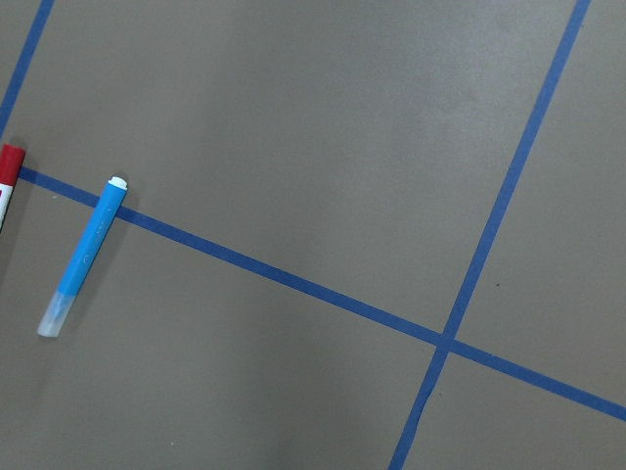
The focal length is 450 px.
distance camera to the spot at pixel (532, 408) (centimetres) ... 35
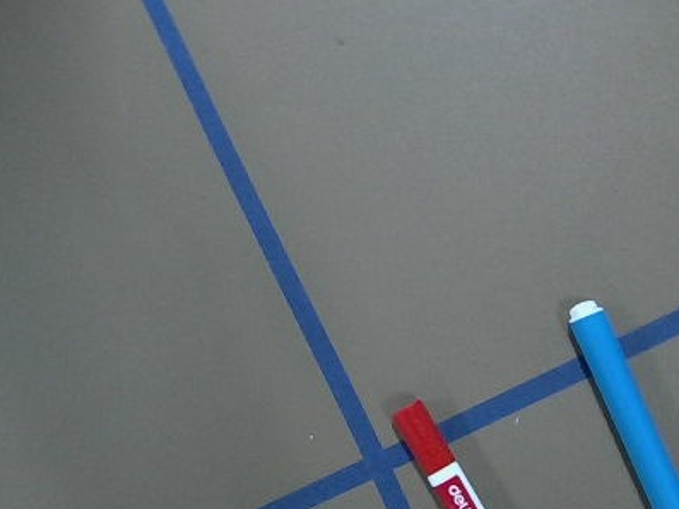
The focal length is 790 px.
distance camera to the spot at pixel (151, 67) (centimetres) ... 41
